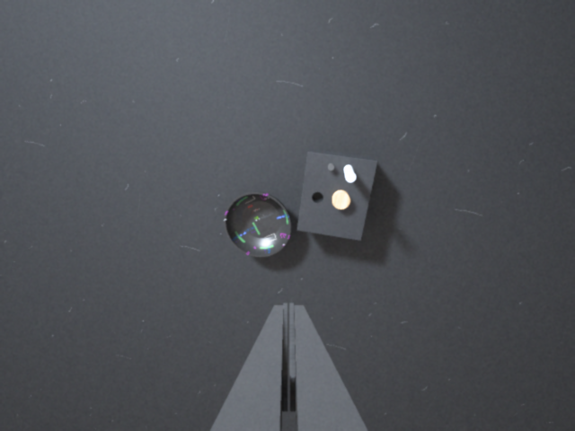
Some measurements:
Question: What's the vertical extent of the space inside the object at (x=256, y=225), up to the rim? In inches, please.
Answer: Roughly 0.8 inches.

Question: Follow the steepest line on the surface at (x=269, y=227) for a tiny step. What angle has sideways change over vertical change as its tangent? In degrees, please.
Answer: Roughly 90 deg.

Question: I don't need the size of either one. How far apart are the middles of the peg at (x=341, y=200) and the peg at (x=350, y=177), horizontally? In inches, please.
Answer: Roughly 1.3 inches.

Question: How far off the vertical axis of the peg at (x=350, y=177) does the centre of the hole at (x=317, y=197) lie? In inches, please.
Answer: Roughly 1.8 inches.

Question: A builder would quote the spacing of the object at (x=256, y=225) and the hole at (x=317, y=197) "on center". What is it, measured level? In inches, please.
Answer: Roughly 3.3 inches.

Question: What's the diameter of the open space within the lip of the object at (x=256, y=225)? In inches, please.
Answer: Roughly 3.1 inches.

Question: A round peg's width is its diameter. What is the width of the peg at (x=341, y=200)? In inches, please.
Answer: Roughly 0.7 inches.

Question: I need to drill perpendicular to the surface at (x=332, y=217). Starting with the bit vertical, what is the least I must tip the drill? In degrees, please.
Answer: Roughly 0 deg.

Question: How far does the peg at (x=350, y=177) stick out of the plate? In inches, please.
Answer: Roughly 1.8 inches.

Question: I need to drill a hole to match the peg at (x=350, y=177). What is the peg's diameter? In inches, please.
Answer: Roughly 0.3 inches.

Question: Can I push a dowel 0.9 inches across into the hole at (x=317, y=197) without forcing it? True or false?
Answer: False.

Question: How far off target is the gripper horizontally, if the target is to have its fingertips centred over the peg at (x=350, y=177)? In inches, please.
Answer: Roughly 1.6 inches.

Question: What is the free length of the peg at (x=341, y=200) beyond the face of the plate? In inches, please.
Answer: Roughly 0.3 inches.

